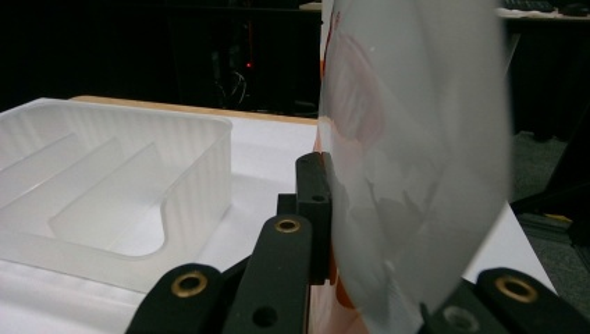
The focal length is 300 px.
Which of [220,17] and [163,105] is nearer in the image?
[163,105]

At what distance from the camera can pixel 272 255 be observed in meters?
0.064

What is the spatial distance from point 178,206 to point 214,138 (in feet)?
0.344

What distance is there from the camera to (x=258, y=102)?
2.077 metres

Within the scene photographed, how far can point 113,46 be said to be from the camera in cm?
132.0

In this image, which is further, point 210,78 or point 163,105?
point 210,78

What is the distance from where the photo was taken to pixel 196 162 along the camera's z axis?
0.221 meters

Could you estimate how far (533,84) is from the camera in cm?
177.4

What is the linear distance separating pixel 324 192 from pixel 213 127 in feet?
0.743

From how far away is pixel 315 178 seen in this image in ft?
0.314

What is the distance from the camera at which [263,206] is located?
1.043 feet

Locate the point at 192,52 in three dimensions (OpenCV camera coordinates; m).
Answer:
(-0.494, -0.566, 1.470)

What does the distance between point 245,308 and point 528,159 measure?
209.7 centimetres

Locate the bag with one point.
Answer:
(416, 153)

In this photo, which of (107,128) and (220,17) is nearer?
(107,128)

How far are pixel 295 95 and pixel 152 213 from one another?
1.560 meters

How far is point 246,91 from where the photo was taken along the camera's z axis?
2.022m

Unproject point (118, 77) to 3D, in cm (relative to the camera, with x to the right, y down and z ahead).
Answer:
(-80.5, -41.8, 138.2)
